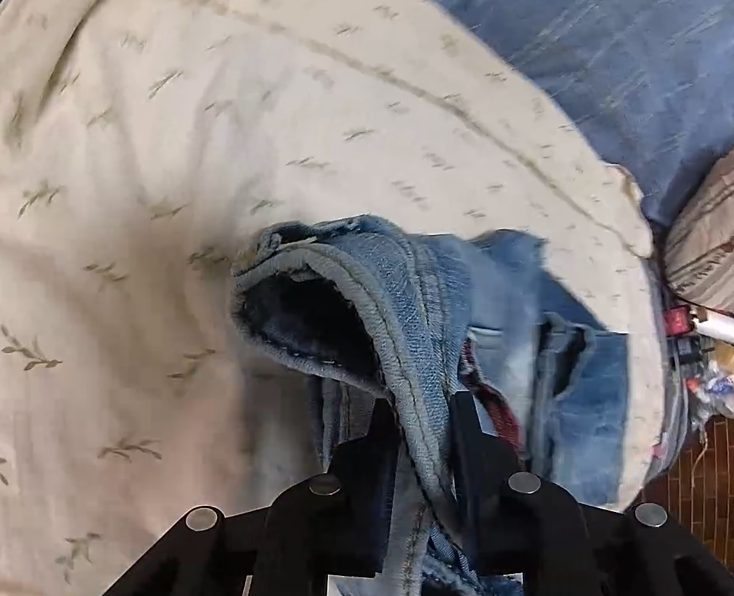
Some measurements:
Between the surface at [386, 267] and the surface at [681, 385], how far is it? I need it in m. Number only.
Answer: 0.85
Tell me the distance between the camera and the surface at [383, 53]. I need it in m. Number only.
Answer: 0.29
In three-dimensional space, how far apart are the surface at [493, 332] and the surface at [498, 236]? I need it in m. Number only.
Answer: 0.08
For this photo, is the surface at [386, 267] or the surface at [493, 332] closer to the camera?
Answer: surface at [386, 267]
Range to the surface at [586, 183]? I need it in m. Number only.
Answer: 0.46
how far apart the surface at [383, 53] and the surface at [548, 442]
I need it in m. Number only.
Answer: 0.32
